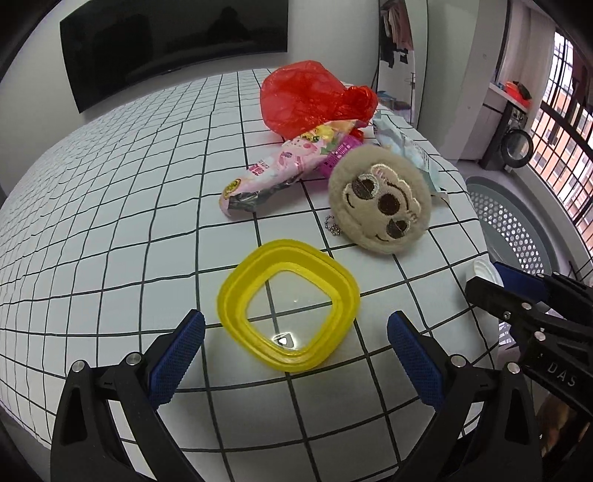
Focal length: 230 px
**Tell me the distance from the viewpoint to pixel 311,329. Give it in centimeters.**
About 12.7 centimeters from the camera.

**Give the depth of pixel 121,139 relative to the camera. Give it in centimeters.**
It's about 28.5 centimeters away.

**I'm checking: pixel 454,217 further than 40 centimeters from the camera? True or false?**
false

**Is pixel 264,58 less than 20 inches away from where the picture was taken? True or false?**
false

